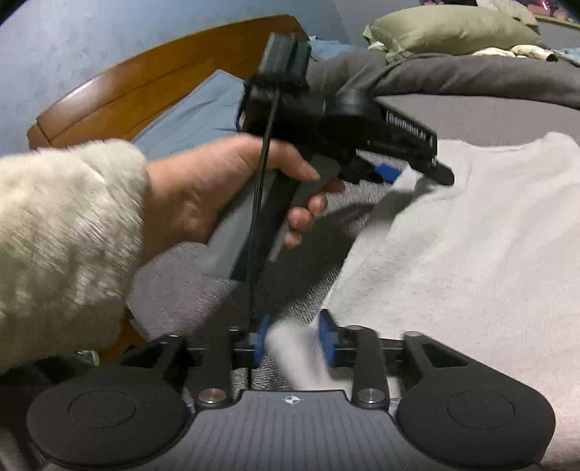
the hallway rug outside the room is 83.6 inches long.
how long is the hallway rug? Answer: 83.6 inches
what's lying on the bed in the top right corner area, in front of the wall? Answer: it's a green pillow or cushion.
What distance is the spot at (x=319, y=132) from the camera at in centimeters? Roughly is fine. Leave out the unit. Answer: 18
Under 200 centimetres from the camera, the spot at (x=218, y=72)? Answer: Yes.
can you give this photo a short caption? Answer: a hand working a gripper in a bedroom
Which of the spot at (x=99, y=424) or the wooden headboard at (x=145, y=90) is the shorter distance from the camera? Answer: spot at (x=99, y=424)
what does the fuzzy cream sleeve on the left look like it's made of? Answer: it looks like a fluffy fleece or sherpa fabric.
